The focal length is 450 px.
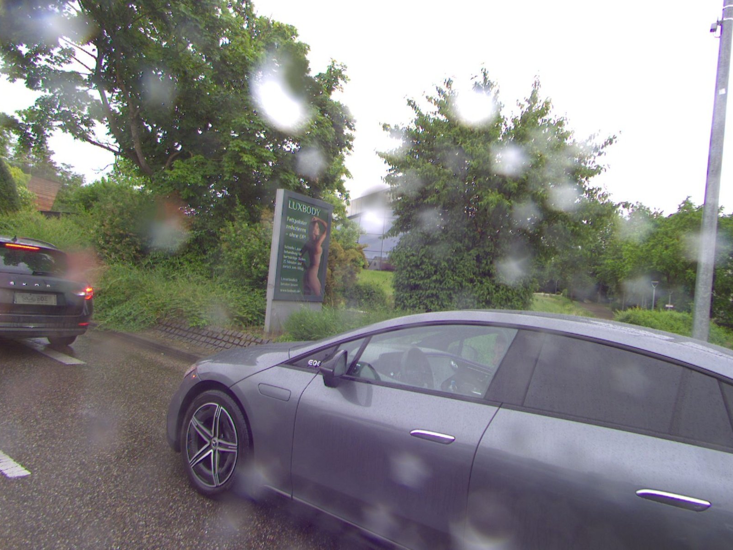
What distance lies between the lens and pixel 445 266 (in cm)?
719

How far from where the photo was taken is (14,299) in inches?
228

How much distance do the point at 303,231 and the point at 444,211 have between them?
2740 millimetres

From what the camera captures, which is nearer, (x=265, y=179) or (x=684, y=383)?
(x=684, y=383)

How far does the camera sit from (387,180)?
8143mm

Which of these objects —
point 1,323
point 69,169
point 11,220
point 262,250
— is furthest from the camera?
point 69,169

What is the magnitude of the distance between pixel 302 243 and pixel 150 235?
16.8 ft

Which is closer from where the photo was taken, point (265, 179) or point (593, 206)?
point (593, 206)

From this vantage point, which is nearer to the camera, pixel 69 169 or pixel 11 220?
pixel 11 220

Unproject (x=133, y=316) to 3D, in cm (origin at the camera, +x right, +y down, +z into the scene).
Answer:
(-448, 77, 899)

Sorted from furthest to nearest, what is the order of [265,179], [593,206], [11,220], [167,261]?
[11,220]
[265,179]
[167,261]
[593,206]

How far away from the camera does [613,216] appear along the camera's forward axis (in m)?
6.94

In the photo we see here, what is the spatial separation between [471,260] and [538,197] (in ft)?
4.47

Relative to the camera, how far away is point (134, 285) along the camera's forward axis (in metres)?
9.87

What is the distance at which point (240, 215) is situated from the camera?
413 inches

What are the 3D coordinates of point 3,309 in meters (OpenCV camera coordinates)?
(-4.32, 0.40, 5.66)

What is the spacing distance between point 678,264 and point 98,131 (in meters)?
39.5

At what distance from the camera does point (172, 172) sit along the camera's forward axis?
41.8 feet

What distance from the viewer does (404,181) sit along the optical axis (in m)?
7.19

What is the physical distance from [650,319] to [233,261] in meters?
26.3

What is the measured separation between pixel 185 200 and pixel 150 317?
3394mm

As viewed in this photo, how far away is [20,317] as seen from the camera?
581 centimetres

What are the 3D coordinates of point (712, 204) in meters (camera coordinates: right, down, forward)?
(4.04, -0.80, 5.07)
